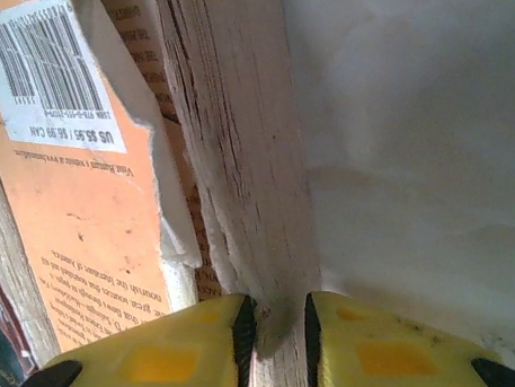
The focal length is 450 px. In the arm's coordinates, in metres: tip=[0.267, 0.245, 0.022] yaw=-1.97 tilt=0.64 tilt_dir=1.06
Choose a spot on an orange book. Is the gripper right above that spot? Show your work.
Orange book: pixel (62, 198)
Going straight down, the gripper lands at: (279, 313)
Offset right in the image ≈ -0.056 m
Offset up in the image ≈ 0.014 m
Image right, in the arm's axes = (cos(yaw), sin(yaw)) = (cos(-1.97), sin(-1.97)) = (-0.389, -0.921)
Image up, in the arm's axes = (-sin(yaw), cos(yaw)) = (0.921, -0.389)
Move = offset right × image right + offset up × image up = -0.056 × (-0.389, -0.921) + 0.014 × (0.921, -0.389) = (0.035, 0.046) m
Goal = tip + move = (0.267, 0.245) + (0.035, 0.046) = (0.302, 0.291) m
Length of the move = √(0.035² + 0.046²) = 0.058 m
Lined up (within 0.02 m)? 0.058 ≥ 0.02, so no
